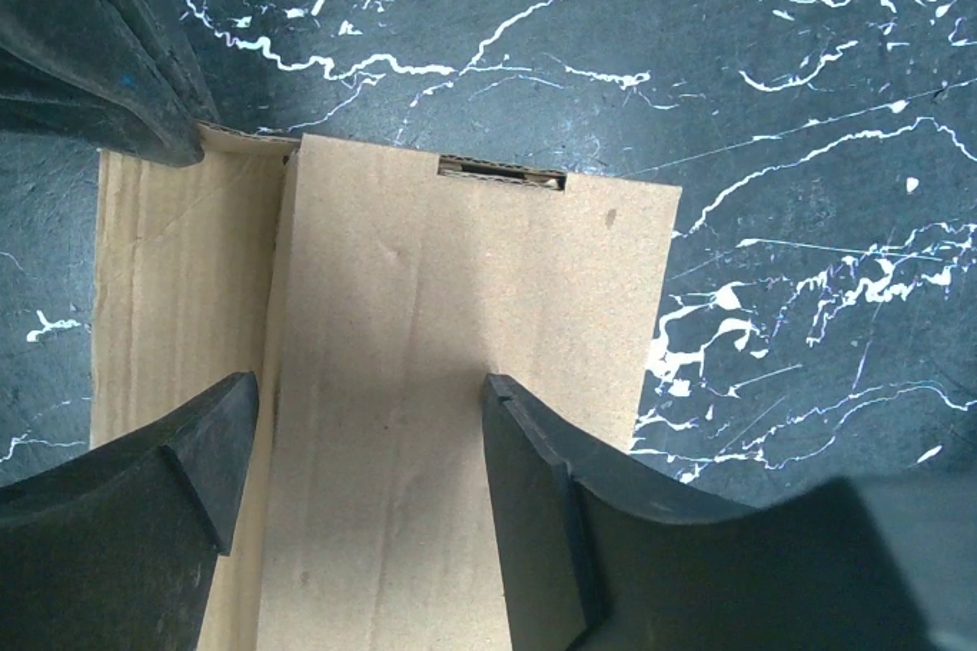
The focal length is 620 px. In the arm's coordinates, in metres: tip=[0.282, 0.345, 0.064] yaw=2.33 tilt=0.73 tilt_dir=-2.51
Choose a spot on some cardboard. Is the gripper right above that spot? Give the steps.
Cardboard: at (461, 268)
Spot straight below the gripper: (364, 387)
Offset right in the picture ≈ 0.022 m
Offset up in the picture ≈ 0.029 m
Picture right, in the arm's axes = (cos(yaw), sin(yaw)) = (cos(2.33), sin(2.33)) = (-0.688, 0.725)
Picture up, in the arm's axes = (-sin(yaw), cos(yaw)) = (-0.725, -0.688)
Move = offset right * picture right + offset up * picture up = 0.022 * (-0.688, 0.725) + 0.029 * (-0.725, -0.688) = (-0.036, -0.004) m
Goal = tip + move = (0.282, 0.345) + (-0.036, -0.004) = (0.246, 0.341) m
Length of the move = sqrt((-0.036)^2 + (-0.004)^2) = 0.036 m
Lined up (within 0.02 m)? 0.036 >= 0.02, so no
